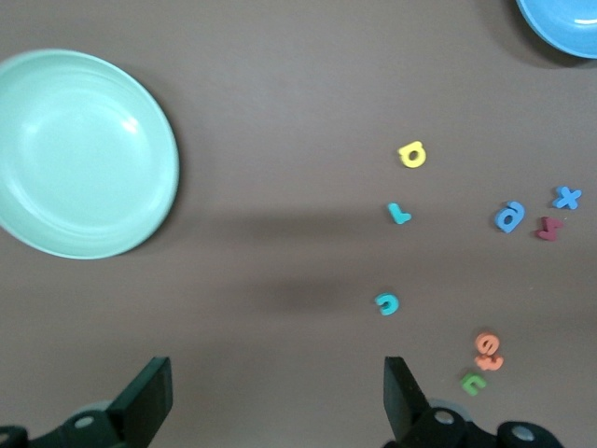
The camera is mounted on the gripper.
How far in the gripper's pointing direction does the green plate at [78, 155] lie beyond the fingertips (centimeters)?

21.0 cm.

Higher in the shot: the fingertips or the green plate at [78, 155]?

The green plate at [78, 155].

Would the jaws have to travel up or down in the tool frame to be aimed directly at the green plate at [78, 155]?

Up.

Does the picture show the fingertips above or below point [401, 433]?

Above.

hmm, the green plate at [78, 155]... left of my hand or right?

Left.

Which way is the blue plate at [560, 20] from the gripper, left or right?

Right.

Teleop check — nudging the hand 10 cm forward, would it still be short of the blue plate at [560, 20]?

Yes.

